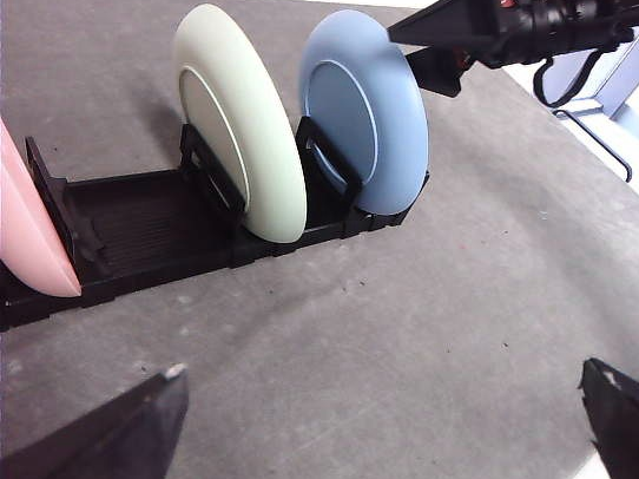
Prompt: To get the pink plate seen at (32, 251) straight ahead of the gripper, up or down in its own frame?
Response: Down.

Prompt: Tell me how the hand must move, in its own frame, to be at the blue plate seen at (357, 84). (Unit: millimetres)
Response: Left by 25 mm, up by 43 mm, forward by 371 mm.

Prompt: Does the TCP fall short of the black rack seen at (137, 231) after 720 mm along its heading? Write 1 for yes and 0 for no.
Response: 0

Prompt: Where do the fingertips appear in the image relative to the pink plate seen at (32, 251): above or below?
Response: Below.

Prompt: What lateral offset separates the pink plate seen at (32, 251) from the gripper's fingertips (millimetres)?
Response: Left by 196 mm.

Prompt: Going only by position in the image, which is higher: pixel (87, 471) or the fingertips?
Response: The fingertips.

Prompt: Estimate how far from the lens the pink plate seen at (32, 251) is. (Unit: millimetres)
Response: 297 mm.

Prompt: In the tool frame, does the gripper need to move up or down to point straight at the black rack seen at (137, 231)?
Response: Down.

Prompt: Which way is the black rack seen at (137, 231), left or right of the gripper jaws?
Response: Left.

